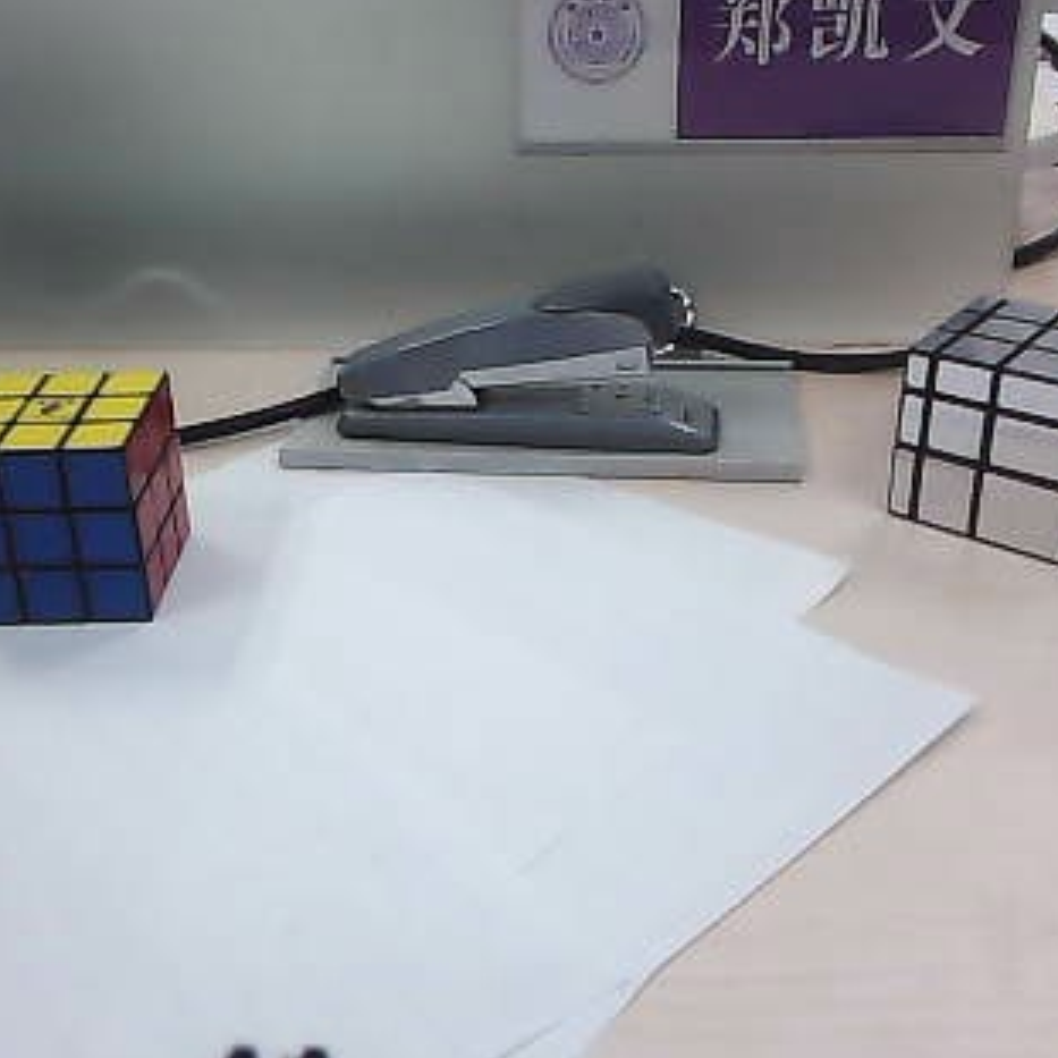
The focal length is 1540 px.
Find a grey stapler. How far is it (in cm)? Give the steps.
Pixel: (546, 372)
Opposite edges: (525, 443), (531, 301)
Size in the image = √((531 − 525)² + (443 − 301)²) = 142 px
Physical size ≈ 4.9 cm
Distance from the camera = focal length × physical size / size in the image = 1540 × 4.9 / 142 = 53.1 cm
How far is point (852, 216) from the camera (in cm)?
59.3
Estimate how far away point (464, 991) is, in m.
0.320
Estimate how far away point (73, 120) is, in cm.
62.5
